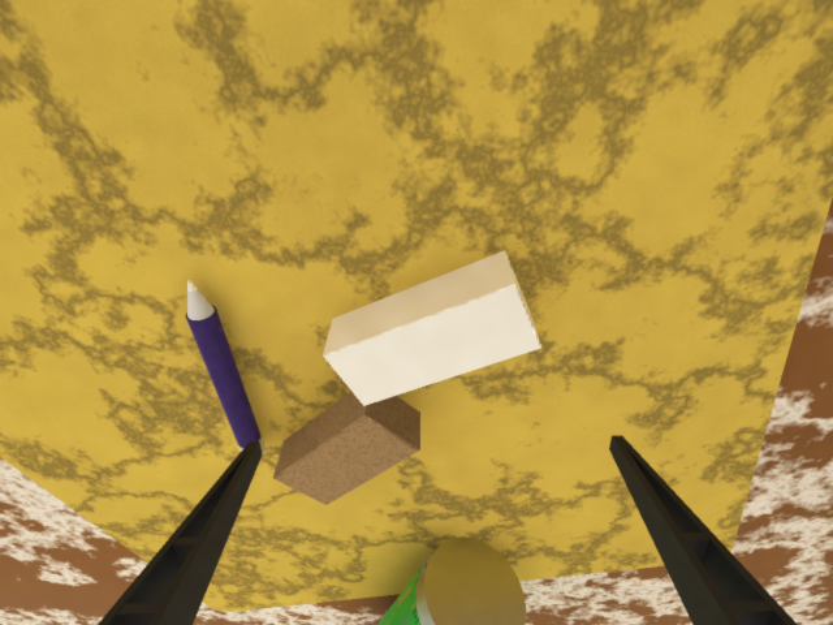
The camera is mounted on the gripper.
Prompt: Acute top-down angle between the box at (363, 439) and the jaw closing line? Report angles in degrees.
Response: 42

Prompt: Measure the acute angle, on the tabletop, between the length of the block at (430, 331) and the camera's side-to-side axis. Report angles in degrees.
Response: 26

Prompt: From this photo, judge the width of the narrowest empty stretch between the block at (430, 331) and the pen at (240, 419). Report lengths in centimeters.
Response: 4.3

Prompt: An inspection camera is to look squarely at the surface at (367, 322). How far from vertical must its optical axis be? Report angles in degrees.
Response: 90

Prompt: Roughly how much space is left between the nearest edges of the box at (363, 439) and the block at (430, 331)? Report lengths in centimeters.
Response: 0.6

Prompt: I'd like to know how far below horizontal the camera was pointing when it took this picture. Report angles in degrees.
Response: 53

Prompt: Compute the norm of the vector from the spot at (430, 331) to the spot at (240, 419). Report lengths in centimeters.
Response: 10.4

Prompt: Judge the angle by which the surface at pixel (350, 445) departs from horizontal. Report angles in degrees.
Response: 0

